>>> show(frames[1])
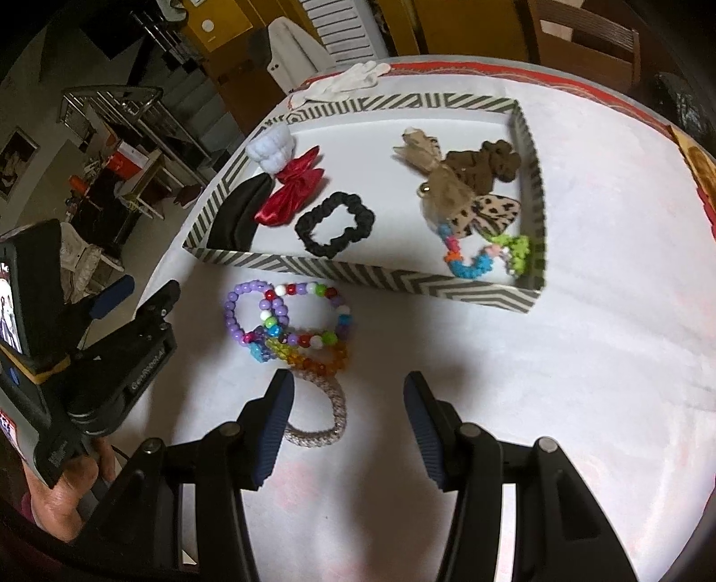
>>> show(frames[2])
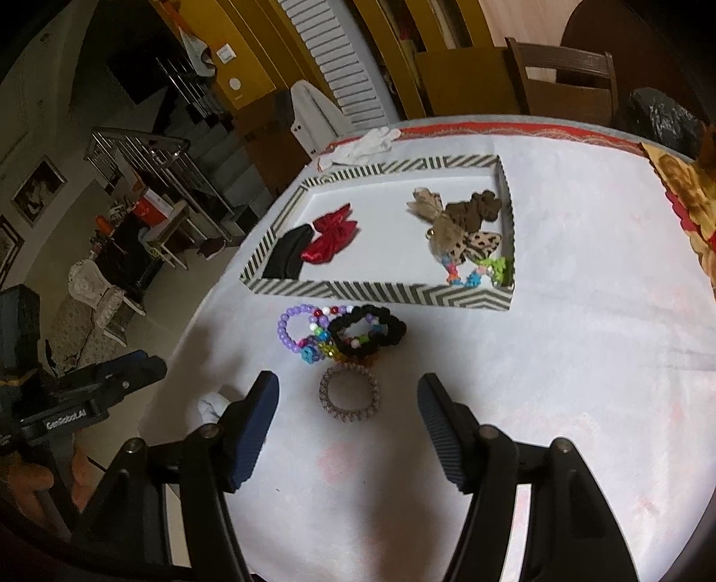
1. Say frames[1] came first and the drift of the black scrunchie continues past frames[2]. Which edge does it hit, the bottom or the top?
the bottom
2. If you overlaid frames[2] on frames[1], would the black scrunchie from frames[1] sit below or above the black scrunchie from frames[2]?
above
